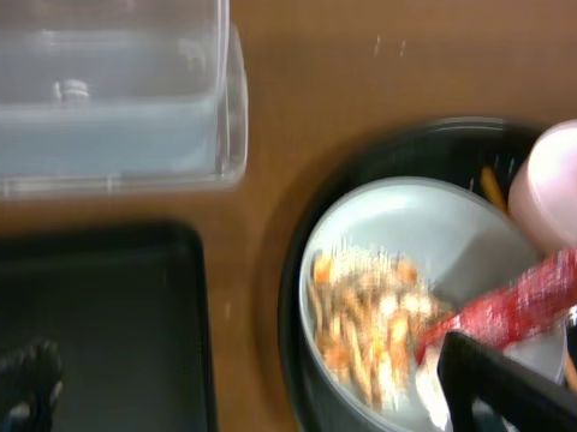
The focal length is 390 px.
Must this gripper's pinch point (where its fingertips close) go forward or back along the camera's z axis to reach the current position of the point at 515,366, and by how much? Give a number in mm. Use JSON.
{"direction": "back", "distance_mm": 17}

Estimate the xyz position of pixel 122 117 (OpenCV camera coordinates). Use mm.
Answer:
(-103, -61, 232)

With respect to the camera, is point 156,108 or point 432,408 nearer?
point 156,108

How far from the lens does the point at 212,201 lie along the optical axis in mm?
324

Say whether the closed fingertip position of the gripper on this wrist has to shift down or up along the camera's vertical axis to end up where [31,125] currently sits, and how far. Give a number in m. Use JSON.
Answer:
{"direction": "up", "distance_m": 0.092}

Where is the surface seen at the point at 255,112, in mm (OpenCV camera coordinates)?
(-32, -99, 370)

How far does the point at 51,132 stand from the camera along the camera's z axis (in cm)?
24.6

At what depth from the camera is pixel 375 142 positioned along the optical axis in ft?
1.209

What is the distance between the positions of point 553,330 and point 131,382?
0.295 metres

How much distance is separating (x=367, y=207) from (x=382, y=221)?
18 mm

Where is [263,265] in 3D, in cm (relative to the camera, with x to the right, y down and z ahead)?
(-2.0, 3.9, 30.6)

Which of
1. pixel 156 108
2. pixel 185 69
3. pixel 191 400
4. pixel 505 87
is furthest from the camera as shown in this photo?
pixel 505 87

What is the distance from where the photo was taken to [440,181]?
0.351 metres

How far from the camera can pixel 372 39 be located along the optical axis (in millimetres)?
428

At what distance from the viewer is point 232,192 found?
12.99 inches

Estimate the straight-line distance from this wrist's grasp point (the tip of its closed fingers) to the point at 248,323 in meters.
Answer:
0.197

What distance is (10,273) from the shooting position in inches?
10.90

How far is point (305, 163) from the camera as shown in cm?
35.1

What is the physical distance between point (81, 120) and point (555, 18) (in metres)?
0.522

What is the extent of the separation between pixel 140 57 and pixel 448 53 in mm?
324

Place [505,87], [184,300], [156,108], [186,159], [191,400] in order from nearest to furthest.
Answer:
[156,108], [191,400], [184,300], [186,159], [505,87]

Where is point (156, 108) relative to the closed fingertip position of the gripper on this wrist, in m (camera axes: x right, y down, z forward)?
(-0.071, -0.100, 0.139)

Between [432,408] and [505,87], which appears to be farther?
[505,87]

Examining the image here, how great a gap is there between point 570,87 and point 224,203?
1.241ft

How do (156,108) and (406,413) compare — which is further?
(406,413)

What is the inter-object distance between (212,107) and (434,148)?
0.704ft

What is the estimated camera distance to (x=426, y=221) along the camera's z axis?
1.071ft
